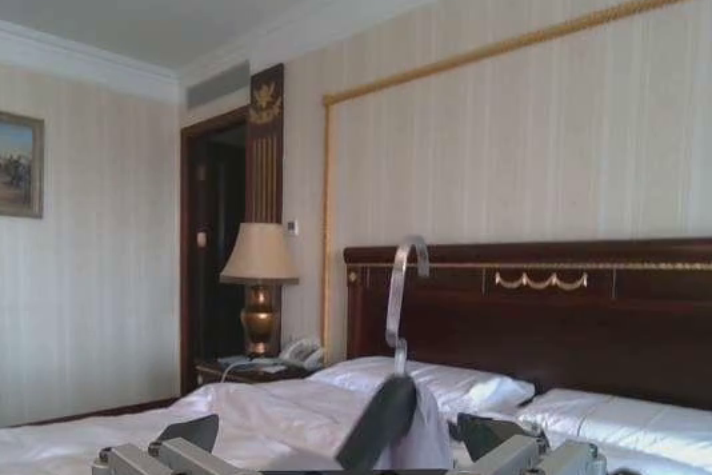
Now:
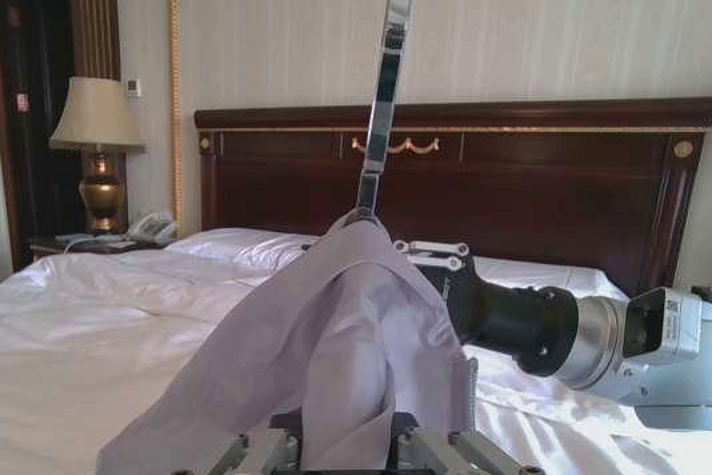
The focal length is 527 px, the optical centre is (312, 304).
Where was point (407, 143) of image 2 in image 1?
[552, 279]
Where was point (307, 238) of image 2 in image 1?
[451, 370]
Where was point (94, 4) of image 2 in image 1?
[264, 163]
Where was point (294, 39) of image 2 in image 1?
[436, 184]
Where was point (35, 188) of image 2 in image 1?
[205, 312]
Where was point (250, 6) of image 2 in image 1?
[396, 158]
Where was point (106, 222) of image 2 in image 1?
[261, 346]
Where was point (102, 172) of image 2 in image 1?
[260, 302]
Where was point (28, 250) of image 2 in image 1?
[194, 369]
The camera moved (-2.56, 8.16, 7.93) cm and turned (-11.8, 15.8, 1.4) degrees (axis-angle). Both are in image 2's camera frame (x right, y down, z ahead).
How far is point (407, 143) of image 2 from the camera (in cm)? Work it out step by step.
Match in image 1: (552, 279)
Lens distortion: small
Without the rotation = (552, 279) rotated by (11.8, -15.8, -1.4) degrees = (395, 170)
Disparity in y = 170 − 143 = 27 px
Pixels from centre = 170 − 304 = -134 px
Depth = (focal length × move down − pixels from centre × move ahead) ÷ disparity = (527 × 8.16 − (-134) × 7.93) ÷ 27 = (4300.32 − (-1062.62)) ÷ 27 = 5362.94 ÷ 27 = 198.6 cm
